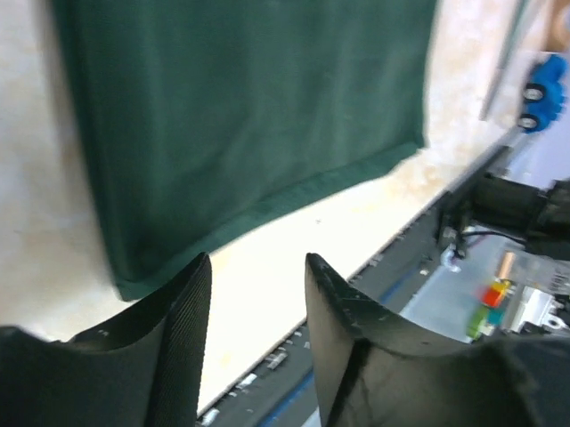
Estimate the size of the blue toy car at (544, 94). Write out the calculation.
True size ≈ 9.8 cm
Edges: (538, 131), (551, 54)
Size in pixels = √((551 − 538)² + (131 − 54)²) = 78 px
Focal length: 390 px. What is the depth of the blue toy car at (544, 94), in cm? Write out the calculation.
Distance = focal length × true size / size in pixels = 390 × 9.8 / 78 = 49.0 cm
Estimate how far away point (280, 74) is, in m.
0.18
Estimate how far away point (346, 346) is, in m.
0.07
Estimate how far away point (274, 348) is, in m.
0.27
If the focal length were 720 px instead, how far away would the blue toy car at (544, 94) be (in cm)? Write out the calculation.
Distance = focal length × true size / size in pixels = 720 × 9.8 / 78 = 90.5 cm
